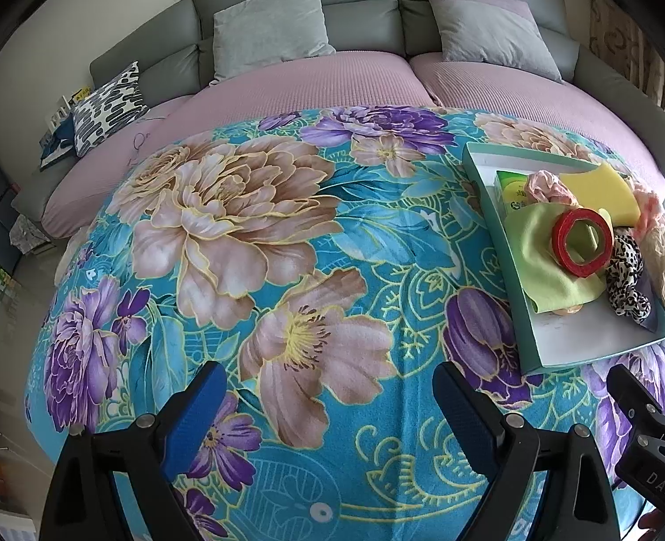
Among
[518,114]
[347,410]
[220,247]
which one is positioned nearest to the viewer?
[347,410]

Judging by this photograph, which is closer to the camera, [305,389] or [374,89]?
[305,389]

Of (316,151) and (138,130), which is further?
(138,130)

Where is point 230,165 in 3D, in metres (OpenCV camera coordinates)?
(-0.134, -0.140, 0.322)

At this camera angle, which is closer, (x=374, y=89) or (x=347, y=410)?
(x=347, y=410)

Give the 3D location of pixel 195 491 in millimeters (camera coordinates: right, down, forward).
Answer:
(-99, 156, 127)

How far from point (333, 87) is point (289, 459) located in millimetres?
560

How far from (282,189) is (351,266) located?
12.3 cm

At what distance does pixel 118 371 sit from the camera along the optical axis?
0.19 meters

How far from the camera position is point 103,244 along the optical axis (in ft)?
0.94

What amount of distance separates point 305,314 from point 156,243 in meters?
0.20

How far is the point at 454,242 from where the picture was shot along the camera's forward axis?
8.17 inches

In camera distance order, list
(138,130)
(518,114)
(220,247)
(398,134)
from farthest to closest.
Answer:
(138,130) → (518,114) → (398,134) → (220,247)

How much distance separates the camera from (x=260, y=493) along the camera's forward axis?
12.7 centimetres

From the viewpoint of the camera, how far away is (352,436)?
14.3 cm

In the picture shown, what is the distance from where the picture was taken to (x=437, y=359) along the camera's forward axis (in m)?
0.16

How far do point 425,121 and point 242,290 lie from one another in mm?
318

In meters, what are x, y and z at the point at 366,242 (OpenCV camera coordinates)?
(0.027, -0.023, 0.219)

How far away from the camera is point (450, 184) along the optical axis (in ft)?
0.81

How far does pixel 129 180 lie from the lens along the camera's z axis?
0.38 metres

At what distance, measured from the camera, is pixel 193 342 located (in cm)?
19.7

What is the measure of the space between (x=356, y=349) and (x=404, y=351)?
33 millimetres

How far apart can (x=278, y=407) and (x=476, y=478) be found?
13.9cm
